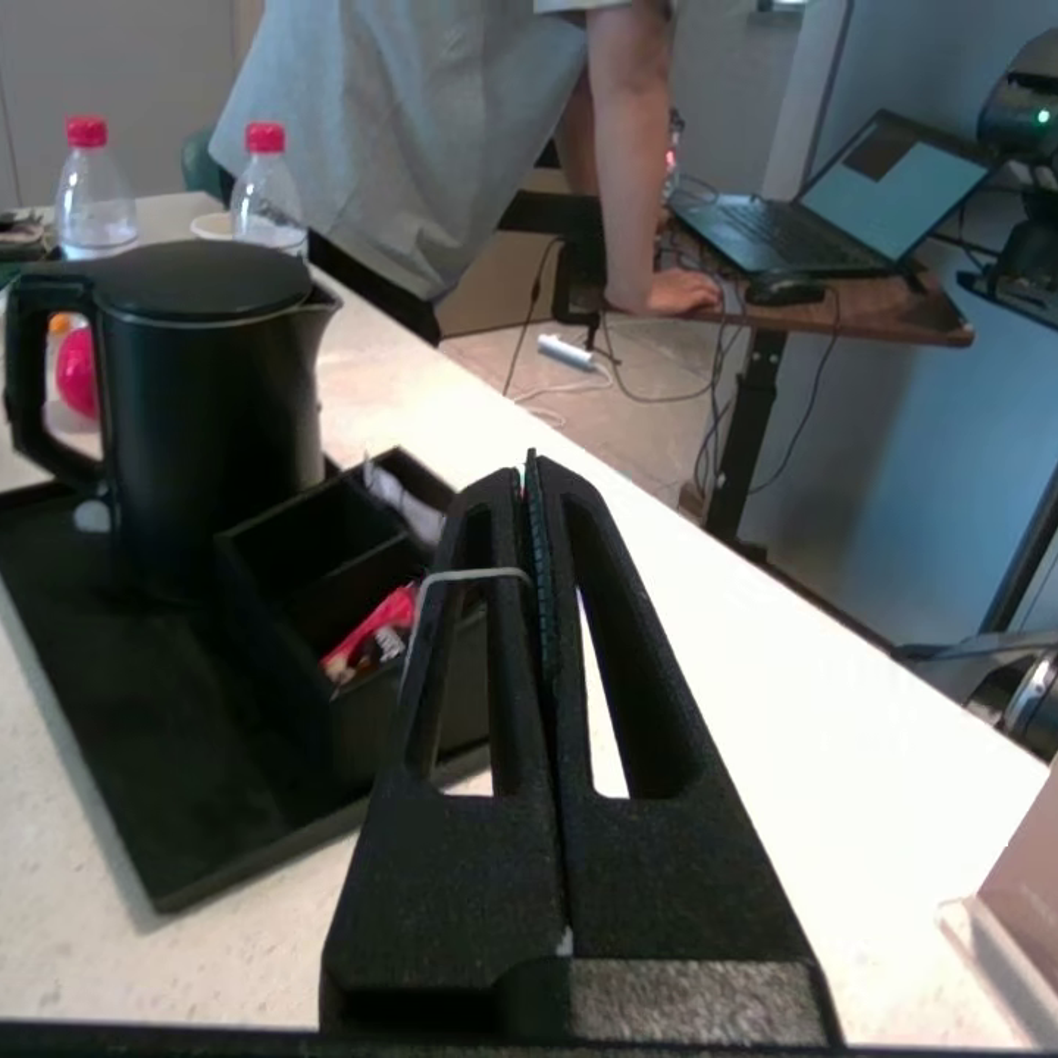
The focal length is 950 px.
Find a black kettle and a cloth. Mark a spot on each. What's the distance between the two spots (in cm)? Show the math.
Black kettle: at (204, 310), depth ≈ 49.0 cm
Cloth: at (415, 90), depth ≈ 113.8 cm
Gap in the image plane ≈ 42.8 cm
Depth gap = 113.8 − 49.0 = 64.8 cm
Total distance = √(gap in the image plane² + depth gap²) = √(42.8² + 64.8²) = 77.7 cm
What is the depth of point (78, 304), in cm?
53.0
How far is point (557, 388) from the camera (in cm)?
267.6
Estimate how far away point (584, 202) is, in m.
1.304
